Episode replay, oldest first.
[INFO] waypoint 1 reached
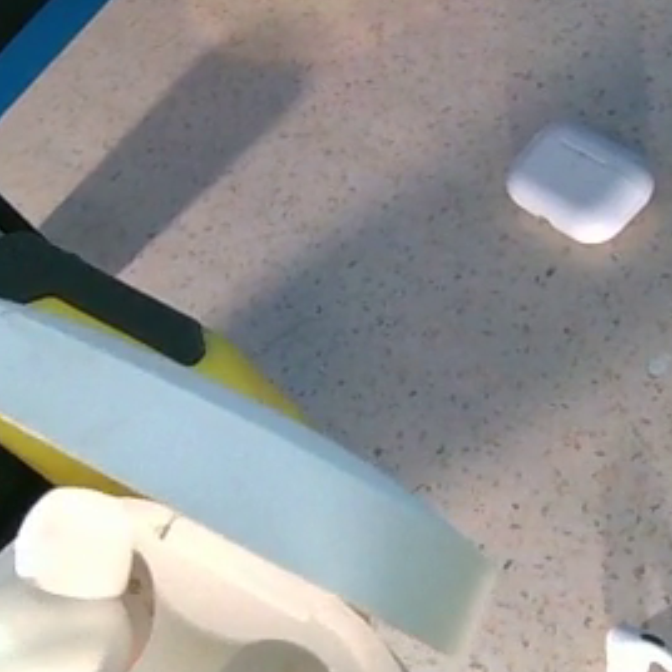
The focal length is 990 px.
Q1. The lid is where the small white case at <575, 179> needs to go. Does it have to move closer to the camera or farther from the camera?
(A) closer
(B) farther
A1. (A) closer

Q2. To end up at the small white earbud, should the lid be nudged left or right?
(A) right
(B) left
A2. (A) right

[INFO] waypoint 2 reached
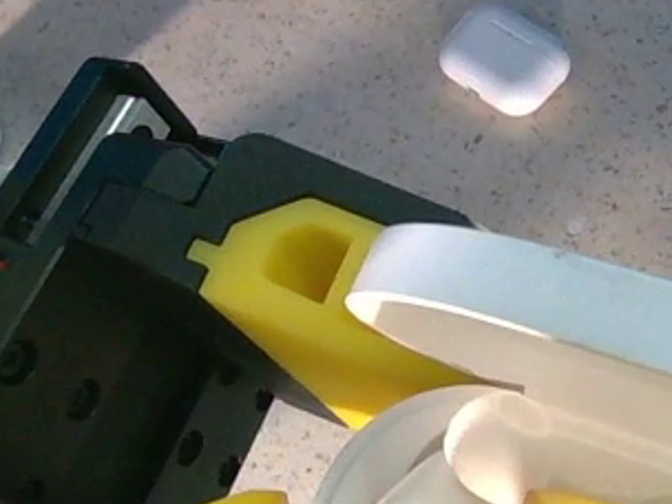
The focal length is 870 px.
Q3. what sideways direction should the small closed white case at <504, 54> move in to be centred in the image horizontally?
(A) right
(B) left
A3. (B) left

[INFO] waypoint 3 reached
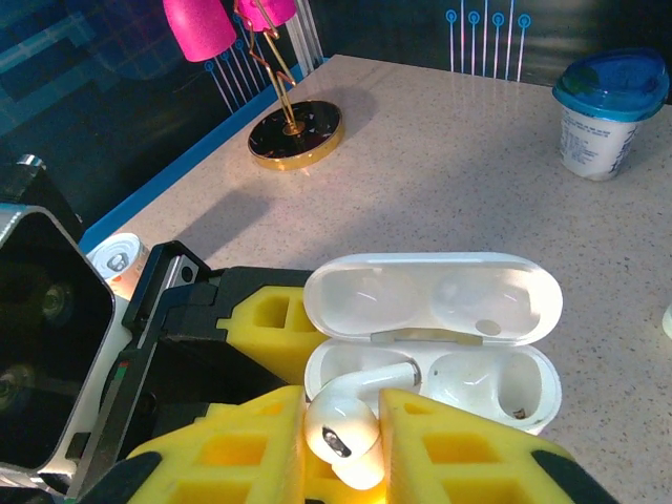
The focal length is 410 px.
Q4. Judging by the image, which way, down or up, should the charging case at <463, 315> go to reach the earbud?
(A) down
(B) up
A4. (A) down

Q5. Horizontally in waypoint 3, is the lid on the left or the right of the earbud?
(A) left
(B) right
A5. (B) right

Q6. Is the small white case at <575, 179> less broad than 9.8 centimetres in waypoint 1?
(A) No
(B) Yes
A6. (B) Yes

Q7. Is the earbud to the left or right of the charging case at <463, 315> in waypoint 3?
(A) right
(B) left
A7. (B) left

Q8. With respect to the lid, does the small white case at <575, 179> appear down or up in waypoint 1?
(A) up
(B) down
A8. (A) up

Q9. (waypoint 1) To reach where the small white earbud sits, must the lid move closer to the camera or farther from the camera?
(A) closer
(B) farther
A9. (B) farther

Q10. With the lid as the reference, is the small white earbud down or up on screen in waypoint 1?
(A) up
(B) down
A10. (B) down

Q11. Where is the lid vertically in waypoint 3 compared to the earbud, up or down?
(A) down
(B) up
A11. (B) up

